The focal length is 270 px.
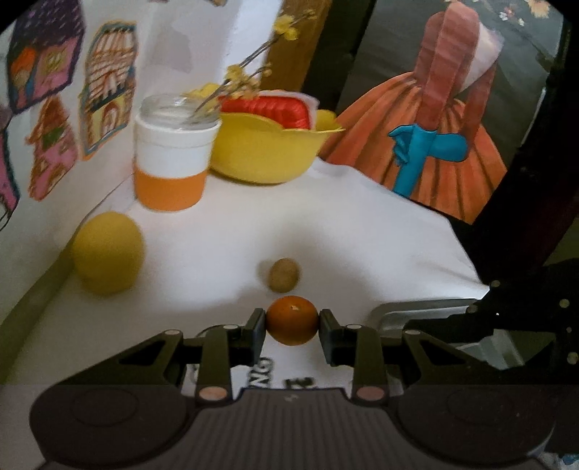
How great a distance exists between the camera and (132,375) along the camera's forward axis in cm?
6.1

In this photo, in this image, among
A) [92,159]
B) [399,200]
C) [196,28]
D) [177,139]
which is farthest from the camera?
[399,200]

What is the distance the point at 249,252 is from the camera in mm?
252

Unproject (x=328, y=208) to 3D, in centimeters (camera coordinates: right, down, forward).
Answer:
(5.0, -5.7, 36.2)

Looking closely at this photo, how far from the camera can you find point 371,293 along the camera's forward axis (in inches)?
10.23

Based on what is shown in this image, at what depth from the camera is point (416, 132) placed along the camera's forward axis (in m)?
0.639

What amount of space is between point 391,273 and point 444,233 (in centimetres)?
22.9

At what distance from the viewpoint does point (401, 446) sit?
0.038 meters

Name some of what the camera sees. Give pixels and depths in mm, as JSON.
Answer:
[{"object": "small round orange citrus fruit", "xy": [292, 320], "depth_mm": 150}]

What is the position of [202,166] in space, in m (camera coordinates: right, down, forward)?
(-0.089, -0.083, 0.247)

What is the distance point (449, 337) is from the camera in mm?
145

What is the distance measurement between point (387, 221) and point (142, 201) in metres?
0.338

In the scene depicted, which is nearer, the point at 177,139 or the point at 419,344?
the point at 419,344

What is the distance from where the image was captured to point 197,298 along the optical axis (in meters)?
0.195

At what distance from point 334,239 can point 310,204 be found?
0.232 feet

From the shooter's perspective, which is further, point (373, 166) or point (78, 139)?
point (373, 166)

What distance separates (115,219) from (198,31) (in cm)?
26.7

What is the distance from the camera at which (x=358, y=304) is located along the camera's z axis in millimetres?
243
